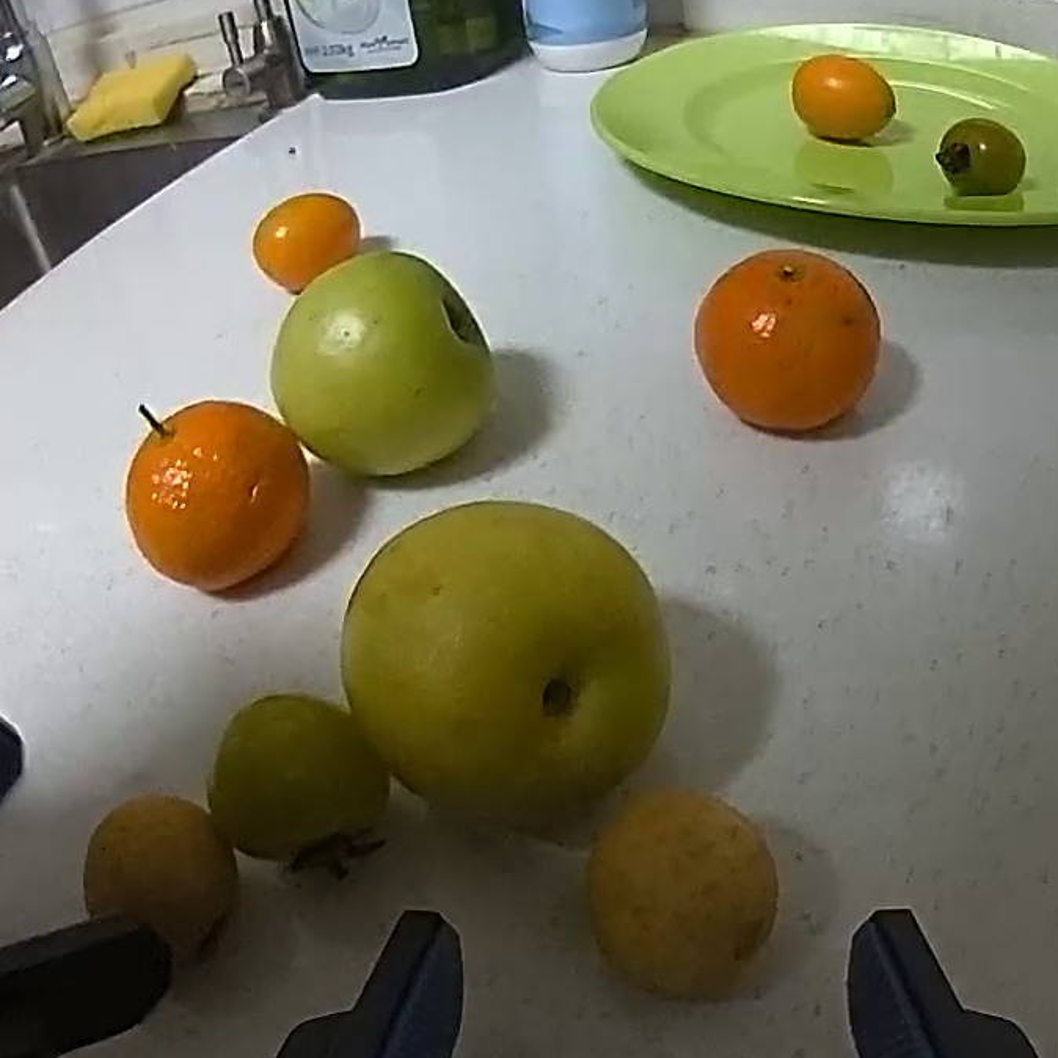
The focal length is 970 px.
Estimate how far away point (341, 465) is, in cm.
20.4
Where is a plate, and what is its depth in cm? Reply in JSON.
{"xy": [697, 112], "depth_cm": 33.3}
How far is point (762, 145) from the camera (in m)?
0.315
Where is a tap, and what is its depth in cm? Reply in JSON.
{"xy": [25, 91], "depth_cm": 51.6}
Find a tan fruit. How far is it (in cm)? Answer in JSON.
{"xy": [680, 870], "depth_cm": 12.7}
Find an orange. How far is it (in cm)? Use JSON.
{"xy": [784, 331], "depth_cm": 19.4}
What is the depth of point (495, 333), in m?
0.255
